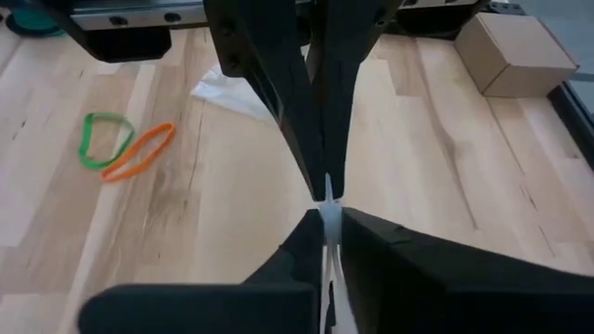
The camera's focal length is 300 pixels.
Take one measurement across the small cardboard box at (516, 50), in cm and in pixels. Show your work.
Real span: about 12.6 cm
Edge pixels: (475, 82), (547, 28)
Span in pixels = sqrt((547 - 475)^2 + (82 - 28)^2) = 90 px
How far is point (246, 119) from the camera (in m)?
0.328
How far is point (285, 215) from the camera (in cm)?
27.9
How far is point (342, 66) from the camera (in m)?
0.110
